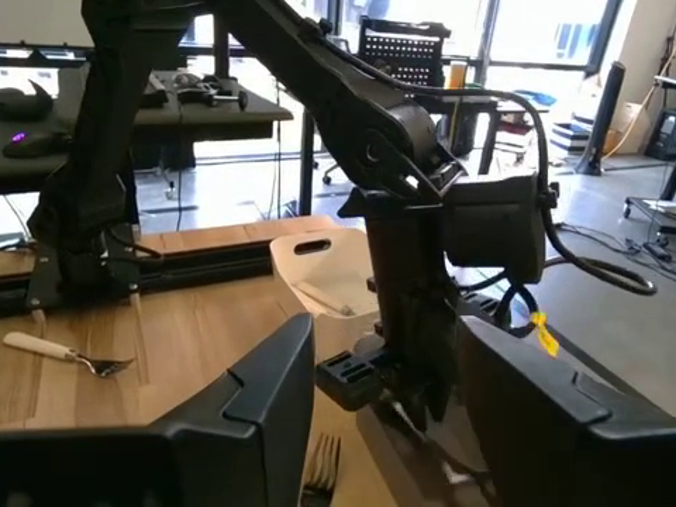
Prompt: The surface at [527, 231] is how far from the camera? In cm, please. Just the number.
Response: 29.3

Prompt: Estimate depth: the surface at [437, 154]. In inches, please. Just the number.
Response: 13.2

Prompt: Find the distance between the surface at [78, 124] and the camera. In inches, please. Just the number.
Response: 18.5

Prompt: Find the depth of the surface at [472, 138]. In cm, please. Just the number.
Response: 370.4

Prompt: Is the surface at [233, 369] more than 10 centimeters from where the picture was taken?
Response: no

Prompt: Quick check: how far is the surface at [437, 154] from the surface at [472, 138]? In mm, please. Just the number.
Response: 3627

